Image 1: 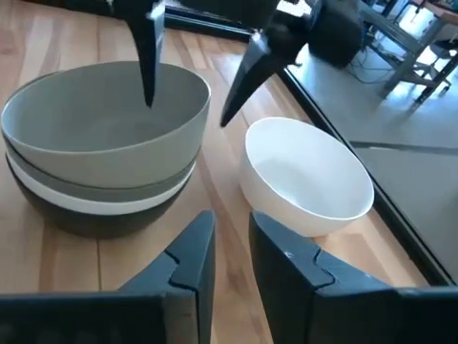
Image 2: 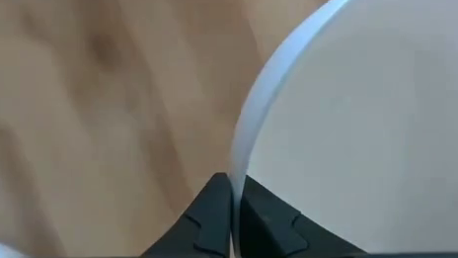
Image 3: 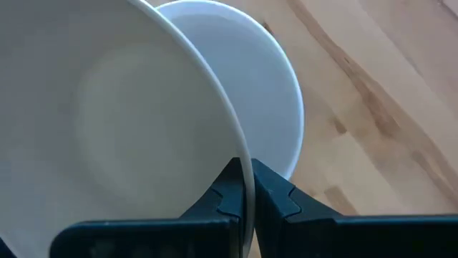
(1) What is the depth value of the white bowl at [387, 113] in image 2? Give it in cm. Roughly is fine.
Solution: That's 14 cm.
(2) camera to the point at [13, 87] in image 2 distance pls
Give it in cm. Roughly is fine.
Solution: Maybe 22 cm.
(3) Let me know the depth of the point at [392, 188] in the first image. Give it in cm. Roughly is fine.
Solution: 212 cm.
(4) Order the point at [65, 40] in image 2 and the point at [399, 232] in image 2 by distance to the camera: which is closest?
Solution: The point at [399, 232] in image 2 is in front.
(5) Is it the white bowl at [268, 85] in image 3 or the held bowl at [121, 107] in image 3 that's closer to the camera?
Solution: Going with the held bowl.
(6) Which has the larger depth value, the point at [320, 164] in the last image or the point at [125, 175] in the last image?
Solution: The point at [320, 164] in the last image is the more distant one.
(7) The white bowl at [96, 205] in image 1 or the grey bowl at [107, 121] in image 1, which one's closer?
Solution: The white bowl is closer to the camera.
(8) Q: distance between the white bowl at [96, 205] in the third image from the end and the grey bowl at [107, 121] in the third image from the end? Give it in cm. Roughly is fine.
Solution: The distance is about 12 cm.
